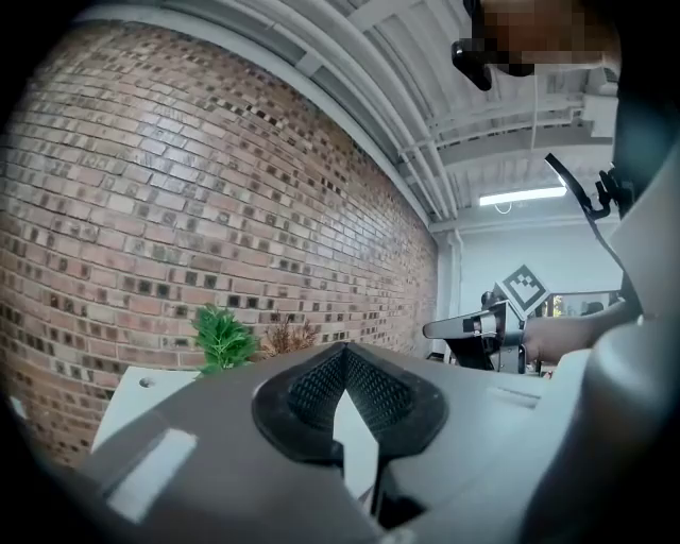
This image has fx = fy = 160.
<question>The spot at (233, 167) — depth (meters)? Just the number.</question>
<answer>0.52</answer>
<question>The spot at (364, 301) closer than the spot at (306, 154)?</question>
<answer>no</answer>
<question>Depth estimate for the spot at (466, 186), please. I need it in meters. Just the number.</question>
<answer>2.03</answer>
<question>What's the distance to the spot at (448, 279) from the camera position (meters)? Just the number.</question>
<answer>2.85</answer>
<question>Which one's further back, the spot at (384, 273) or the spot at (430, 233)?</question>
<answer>spot at (430, 233)</answer>
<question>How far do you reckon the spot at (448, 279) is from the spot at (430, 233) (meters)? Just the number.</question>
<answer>1.04</answer>
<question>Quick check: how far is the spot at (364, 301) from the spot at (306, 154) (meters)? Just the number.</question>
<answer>1.02</answer>
